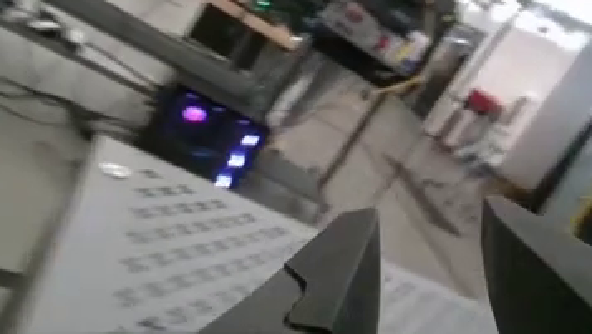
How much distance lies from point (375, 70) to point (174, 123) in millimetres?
1073

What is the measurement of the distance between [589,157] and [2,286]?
14.181 feet

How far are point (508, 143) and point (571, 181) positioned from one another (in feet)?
2.060

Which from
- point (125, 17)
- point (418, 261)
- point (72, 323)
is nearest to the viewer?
point (72, 323)

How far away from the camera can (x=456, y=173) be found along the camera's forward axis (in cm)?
476.8

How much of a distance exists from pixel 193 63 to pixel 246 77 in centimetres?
27.1

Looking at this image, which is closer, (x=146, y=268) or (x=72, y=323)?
(x=72, y=323)

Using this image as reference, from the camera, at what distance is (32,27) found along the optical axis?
2369mm

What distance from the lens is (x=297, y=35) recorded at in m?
2.500

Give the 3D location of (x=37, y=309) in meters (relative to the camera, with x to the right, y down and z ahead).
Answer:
(-0.067, 0.037, 0.155)

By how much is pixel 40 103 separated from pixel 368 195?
7.025ft

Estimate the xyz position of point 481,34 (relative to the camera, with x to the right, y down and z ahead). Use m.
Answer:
(1.656, -1.181, 4.538)

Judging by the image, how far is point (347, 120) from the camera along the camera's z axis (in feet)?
14.081

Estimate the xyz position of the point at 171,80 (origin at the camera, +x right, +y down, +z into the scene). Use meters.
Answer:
(-0.504, -0.362, 2.298)

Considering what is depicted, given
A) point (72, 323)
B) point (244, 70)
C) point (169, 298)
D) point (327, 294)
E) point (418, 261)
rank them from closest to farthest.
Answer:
point (327, 294) < point (72, 323) < point (169, 298) < point (244, 70) < point (418, 261)

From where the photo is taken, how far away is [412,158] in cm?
491.9

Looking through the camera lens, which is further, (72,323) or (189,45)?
(189,45)

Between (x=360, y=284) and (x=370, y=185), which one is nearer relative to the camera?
(x=360, y=284)

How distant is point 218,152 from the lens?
2.330m

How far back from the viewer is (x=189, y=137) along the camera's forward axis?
2.296 metres

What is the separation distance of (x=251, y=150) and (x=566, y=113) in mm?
3290

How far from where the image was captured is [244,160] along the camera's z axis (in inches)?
92.62

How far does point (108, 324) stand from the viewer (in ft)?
0.526
